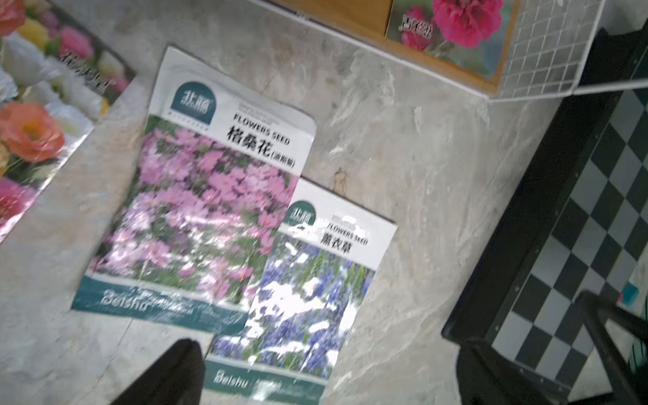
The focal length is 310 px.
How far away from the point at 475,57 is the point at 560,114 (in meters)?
0.135

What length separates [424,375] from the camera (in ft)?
1.103

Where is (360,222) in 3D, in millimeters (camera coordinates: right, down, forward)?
(32, 16, 269)

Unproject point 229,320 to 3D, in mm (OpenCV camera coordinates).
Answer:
(-73, 85, 248)

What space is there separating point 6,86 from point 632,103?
51.0 cm

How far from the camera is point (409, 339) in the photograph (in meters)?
0.319

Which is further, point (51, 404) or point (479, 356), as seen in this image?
point (51, 404)

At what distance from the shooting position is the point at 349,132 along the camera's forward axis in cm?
24.8

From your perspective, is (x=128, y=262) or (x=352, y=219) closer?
(x=128, y=262)

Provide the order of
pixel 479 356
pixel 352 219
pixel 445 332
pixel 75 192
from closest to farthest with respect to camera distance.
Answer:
pixel 479 356
pixel 75 192
pixel 352 219
pixel 445 332

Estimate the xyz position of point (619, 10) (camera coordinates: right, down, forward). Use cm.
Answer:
(33.0, -20.0, 32.1)

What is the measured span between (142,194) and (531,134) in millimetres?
366

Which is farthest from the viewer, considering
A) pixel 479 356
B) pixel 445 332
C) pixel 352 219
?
pixel 445 332

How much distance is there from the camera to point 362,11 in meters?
0.220

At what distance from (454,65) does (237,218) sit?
0.215 metres

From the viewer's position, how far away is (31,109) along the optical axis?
0.589ft

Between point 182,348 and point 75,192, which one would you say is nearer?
point 182,348

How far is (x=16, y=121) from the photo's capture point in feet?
0.587

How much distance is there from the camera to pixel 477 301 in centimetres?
31.6

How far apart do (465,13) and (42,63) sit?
301mm

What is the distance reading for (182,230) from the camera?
0.220 meters

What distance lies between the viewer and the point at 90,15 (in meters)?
0.178

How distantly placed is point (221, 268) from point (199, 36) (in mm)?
153
